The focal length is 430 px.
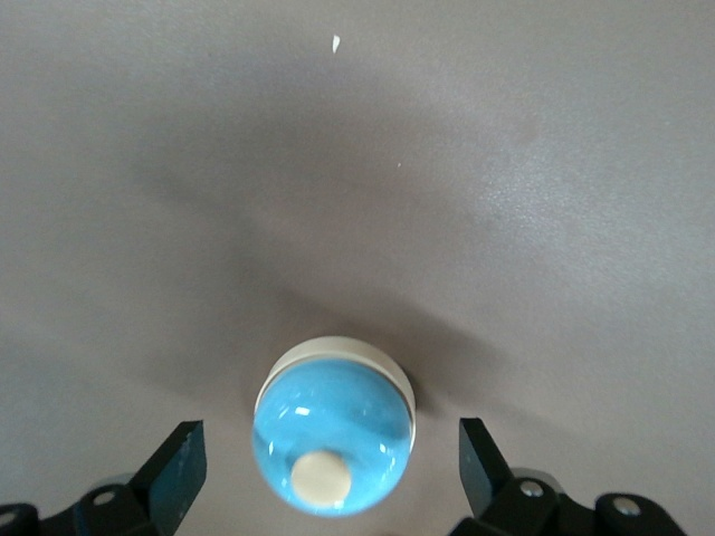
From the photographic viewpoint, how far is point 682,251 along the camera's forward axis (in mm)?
153

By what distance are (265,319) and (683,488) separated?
0.184 metres

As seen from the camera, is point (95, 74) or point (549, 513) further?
point (95, 74)

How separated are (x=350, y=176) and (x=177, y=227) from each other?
7.0 cm

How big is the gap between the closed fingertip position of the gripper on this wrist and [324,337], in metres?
0.034

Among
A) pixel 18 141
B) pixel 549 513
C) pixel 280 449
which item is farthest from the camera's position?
pixel 18 141

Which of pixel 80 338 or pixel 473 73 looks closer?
pixel 473 73

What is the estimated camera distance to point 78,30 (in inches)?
6.00

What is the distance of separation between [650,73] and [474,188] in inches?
2.61

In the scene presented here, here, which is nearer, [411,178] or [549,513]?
[549,513]

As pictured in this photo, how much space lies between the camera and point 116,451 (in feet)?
0.642

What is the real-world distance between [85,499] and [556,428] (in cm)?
16.2

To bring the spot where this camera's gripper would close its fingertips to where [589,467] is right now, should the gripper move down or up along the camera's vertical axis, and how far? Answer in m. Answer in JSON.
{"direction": "down", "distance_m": 0.022}

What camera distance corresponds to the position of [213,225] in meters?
0.166

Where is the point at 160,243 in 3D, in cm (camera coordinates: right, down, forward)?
(-7.9, -1.0, 16.9)

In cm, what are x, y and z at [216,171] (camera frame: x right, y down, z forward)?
(-5.4, -3.7, 16.0)

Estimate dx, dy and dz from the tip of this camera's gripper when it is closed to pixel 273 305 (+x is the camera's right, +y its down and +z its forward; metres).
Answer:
(-0.024, -0.046, 0.008)

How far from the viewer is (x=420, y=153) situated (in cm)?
15.3

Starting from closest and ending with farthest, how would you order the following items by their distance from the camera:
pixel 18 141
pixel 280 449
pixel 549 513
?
pixel 549 513 → pixel 280 449 → pixel 18 141

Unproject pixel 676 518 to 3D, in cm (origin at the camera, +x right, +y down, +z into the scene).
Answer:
(13.2, 10.4, 17.9)

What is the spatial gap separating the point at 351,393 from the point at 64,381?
0.442 feet

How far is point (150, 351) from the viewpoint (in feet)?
0.596

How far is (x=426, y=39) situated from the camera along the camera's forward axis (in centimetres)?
14.3

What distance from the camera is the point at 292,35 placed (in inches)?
5.78

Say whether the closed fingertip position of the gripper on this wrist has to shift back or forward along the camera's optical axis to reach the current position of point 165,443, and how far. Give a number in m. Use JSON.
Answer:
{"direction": "back", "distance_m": 0.033}

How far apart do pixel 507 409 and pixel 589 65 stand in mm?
129

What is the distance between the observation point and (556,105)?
14.5 centimetres
